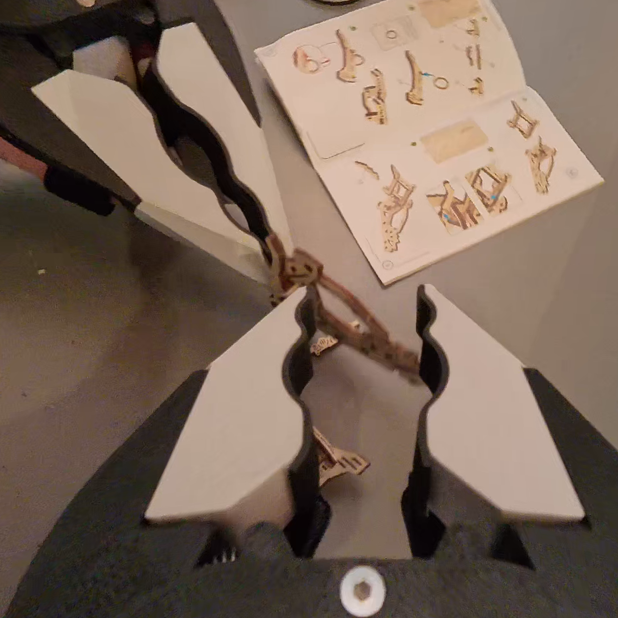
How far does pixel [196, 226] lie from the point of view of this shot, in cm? 15.3 cm.
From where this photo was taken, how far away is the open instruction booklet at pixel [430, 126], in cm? 24.6 cm.
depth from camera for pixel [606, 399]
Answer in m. 0.181 m.
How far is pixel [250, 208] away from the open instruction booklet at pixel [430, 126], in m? 0.150 m.
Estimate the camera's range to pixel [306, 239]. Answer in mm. 230 mm.
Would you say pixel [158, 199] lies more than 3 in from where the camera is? Yes.
